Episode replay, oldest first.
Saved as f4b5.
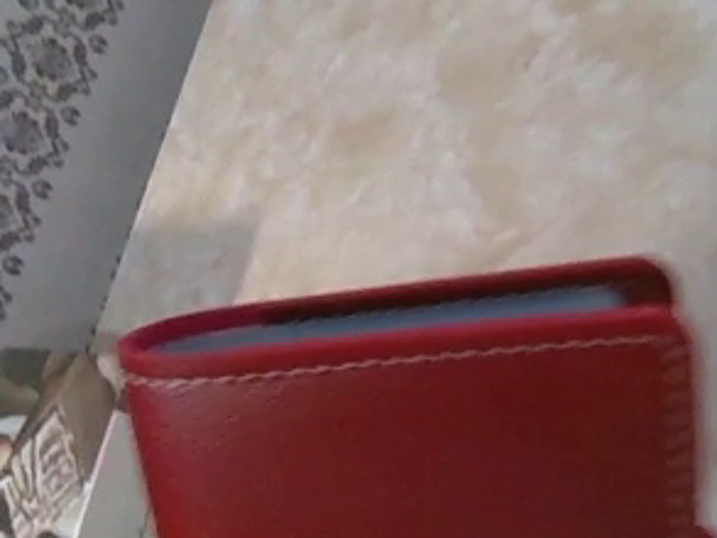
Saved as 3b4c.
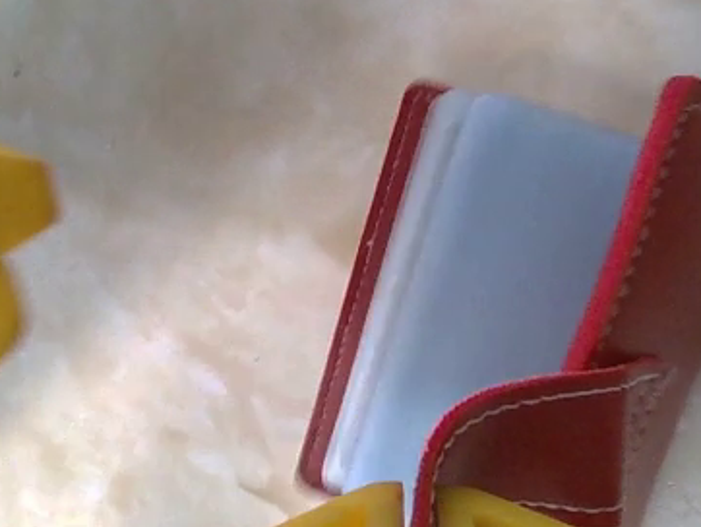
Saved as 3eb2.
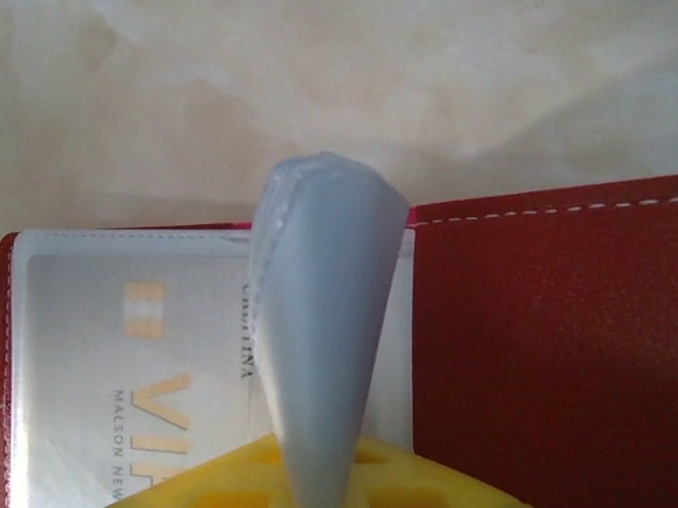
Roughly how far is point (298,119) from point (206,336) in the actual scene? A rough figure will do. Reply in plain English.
The distance separating point (298,119) and point (206,336) is roughly 2 inches.
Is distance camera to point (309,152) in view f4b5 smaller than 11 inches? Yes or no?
No
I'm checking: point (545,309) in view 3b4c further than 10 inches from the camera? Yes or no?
No
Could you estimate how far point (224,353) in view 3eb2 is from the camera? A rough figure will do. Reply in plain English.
Along the camera's viewing axis, point (224,353) in view 3eb2 is 4 inches out.
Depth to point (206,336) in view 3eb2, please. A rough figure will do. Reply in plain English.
Point (206,336) in view 3eb2 has a depth from the camera of 4 inches.
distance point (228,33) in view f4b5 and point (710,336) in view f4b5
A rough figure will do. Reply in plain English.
The real-world distance between point (228,33) in view f4b5 and point (710,336) in view f4b5 is approximately 19 inches.
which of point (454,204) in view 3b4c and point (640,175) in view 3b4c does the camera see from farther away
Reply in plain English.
Of the two, point (454,204) in view 3b4c and point (640,175) in view 3b4c, the farther is point (454,204) in view 3b4c.
